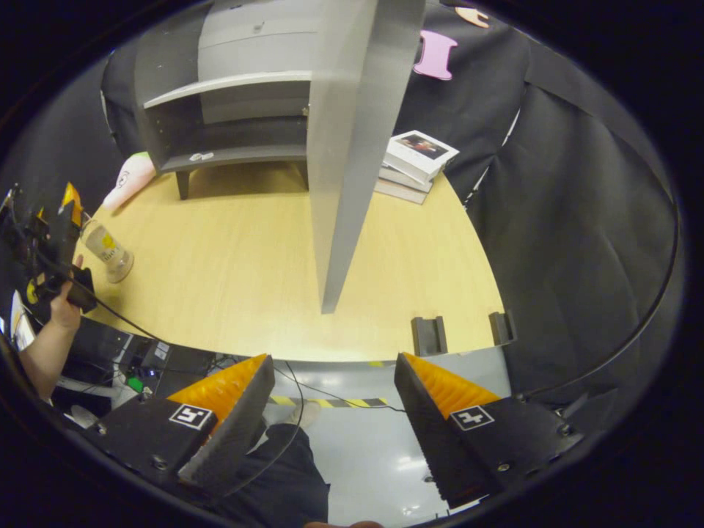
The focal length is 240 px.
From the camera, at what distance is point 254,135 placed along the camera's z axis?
1.441ft

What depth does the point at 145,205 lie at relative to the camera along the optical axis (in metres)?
0.43

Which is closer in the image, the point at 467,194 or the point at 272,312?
the point at 272,312

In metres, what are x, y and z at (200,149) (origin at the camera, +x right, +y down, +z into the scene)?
(-0.331, -0.297, 0.387)

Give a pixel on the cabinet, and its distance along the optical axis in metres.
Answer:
(229, 109), 0.473 metres

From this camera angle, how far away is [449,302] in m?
0.39

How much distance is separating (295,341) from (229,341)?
103mm

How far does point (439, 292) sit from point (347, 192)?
13.90 inches

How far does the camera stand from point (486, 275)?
17.00 inches

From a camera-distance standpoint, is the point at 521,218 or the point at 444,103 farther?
the point at 521,218

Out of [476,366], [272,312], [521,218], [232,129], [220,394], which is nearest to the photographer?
[220,394]

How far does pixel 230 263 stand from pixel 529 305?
111.1cm

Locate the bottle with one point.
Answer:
(108, 252)

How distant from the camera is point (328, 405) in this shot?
2.589 feet

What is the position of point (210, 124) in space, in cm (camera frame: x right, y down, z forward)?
(-39.7, -46.9, 47.7)

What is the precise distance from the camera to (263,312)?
1.110 ft

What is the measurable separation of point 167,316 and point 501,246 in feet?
3.98

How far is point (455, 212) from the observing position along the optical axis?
0.54m

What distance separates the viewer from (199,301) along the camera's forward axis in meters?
0.33
